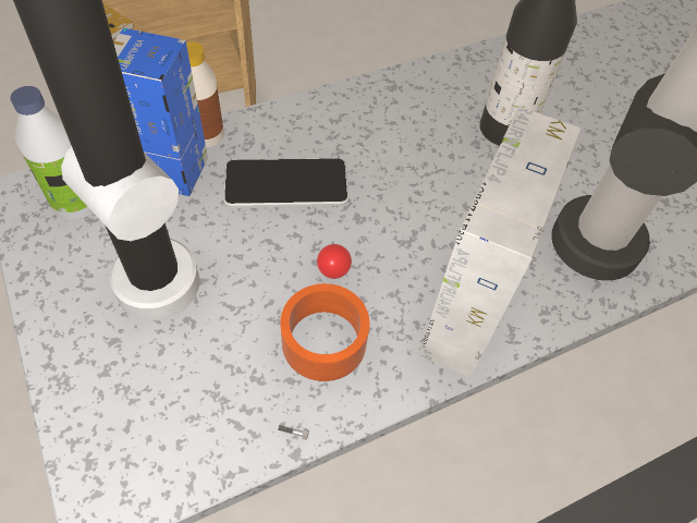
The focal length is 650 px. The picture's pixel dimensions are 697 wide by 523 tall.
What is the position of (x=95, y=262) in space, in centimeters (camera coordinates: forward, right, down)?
(76.7, -30.1, 0.1)

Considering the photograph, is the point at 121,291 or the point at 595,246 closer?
the point at 121,291

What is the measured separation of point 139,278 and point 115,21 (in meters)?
1.385

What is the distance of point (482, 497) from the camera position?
1.382m

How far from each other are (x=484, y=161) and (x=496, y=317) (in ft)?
1.153

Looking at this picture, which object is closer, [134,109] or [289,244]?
[134,109]

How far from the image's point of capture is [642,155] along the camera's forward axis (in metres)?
0.633

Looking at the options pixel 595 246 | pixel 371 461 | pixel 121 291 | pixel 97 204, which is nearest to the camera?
pixel 97 204

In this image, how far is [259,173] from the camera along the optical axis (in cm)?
84.5

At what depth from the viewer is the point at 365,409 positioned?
0.684m

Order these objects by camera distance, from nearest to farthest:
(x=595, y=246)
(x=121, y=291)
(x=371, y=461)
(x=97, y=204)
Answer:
1. (x=97, y=204)
2. (x=121, y=291)
3. (x=595, y=246)
4. (x=371, y=461)

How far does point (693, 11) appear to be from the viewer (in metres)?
1.106

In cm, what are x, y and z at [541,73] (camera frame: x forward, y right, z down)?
(79.7, 23.9, -23.2)

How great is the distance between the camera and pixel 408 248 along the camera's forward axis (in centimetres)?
80.1

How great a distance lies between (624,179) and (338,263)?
0.318 meters

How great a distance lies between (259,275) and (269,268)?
0.015 metres

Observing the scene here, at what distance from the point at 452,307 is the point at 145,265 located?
31.7cm

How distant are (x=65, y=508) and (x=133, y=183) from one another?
0.318 meters

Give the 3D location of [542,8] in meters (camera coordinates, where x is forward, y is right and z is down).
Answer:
(0.738, 0.222, -0.290)

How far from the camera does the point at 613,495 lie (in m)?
0.203

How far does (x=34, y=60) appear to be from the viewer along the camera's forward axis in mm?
2064

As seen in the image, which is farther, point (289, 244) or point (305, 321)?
point (289, 244)

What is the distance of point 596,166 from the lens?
89.5 centimetres
